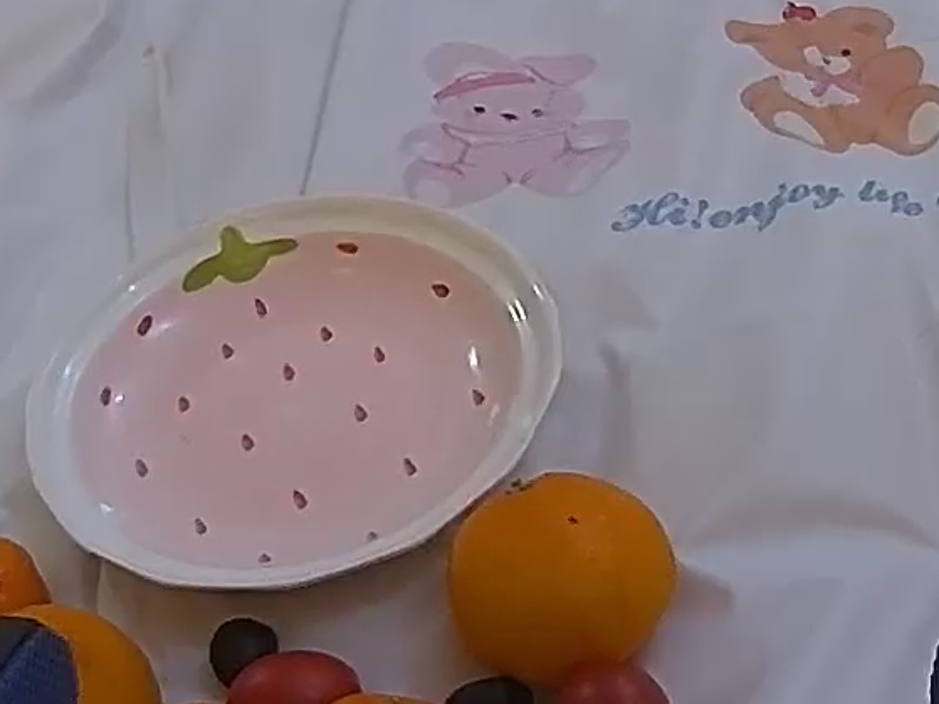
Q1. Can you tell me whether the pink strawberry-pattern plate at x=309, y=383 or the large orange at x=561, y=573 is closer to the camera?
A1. the large orange

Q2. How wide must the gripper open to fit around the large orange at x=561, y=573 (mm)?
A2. around 62 mm

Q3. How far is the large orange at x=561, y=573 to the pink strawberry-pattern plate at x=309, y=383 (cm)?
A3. around 16.1 cm

